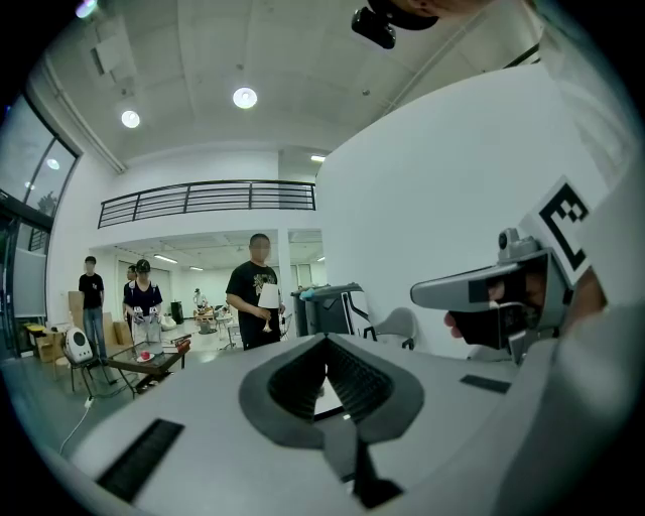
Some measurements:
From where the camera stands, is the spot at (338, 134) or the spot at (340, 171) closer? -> The spot at (340, 171).
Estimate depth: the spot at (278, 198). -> 11.1 feet.
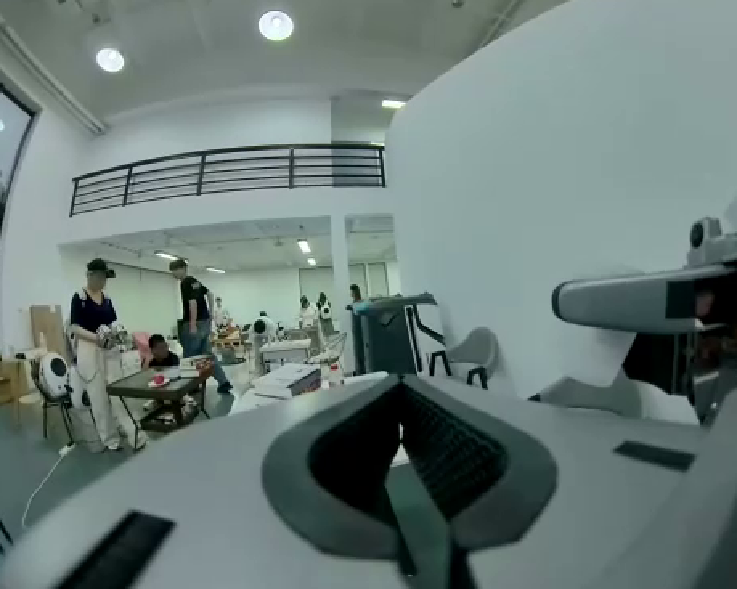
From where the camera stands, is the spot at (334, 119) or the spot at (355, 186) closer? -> The spot at (355, 186).
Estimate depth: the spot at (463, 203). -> 5.9 feet.
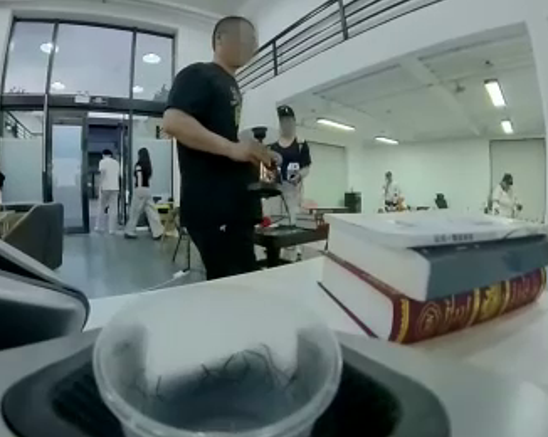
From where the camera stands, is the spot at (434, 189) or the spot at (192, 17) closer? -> The spot at (192, 17).
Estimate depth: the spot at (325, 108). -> 15.3 feet.
